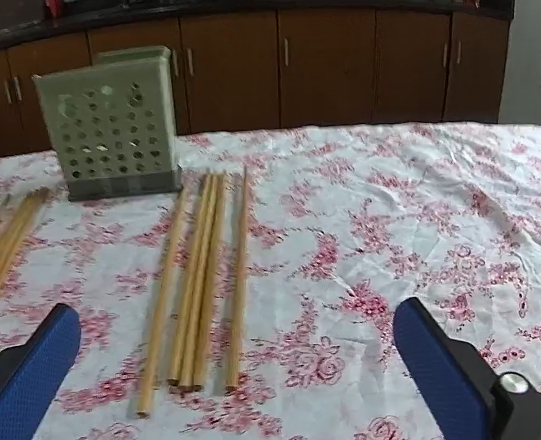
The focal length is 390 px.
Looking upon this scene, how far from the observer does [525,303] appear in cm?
25.7

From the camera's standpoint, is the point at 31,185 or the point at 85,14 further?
the point at 85,14

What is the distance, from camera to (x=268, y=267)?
308mm

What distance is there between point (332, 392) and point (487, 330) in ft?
0.412

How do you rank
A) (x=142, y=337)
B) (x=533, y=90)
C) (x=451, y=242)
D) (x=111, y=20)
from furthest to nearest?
(x=533, y=90) > (x=111, y=20) > (x=451, y=242) > (x=142, y=337)

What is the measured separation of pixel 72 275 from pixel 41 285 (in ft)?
0.096

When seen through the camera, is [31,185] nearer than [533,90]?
Yes

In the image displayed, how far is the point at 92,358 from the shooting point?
0.745 feet

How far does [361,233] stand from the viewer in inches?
13.43

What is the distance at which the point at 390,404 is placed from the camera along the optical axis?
204 mm

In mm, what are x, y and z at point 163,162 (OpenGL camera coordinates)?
(-111, 60, -388)

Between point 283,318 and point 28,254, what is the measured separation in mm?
244

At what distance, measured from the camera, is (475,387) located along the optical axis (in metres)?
0.069

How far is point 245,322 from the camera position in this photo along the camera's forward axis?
261mm

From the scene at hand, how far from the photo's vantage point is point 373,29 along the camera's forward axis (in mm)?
1444

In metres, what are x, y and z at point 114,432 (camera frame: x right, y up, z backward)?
(-0.087, -0.125, -0.185)

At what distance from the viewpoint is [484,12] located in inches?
56.46

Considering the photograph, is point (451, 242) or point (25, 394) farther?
point (451, 242)

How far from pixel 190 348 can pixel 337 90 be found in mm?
1530

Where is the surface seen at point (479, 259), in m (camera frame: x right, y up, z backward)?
(0.184, -0.037, -0.303)

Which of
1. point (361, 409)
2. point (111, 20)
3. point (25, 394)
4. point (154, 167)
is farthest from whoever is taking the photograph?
point (111, 20)

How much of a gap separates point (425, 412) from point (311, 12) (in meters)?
1.513

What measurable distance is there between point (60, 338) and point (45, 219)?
322 mm
